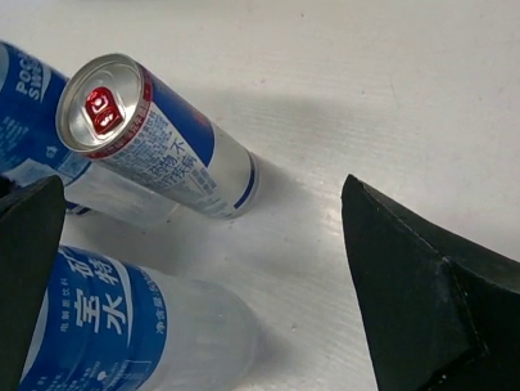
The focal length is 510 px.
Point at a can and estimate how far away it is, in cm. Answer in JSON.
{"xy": [121, 117], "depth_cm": 22.9}
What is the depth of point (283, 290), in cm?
30.0
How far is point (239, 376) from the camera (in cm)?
28.6
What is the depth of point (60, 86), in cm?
26.2
